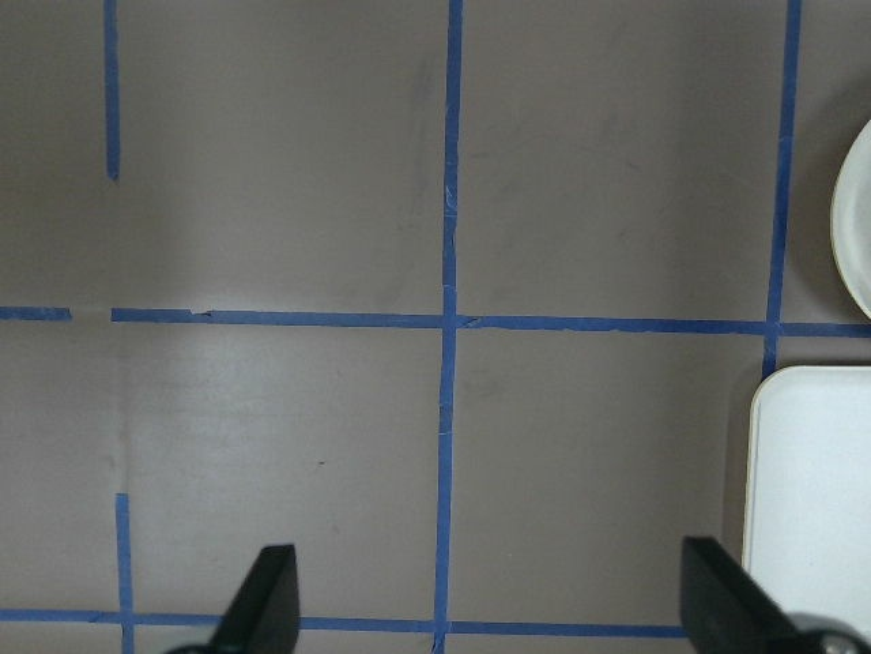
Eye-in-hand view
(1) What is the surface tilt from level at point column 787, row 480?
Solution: 1 degree
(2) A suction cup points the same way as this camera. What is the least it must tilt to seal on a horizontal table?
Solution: 7 degrees
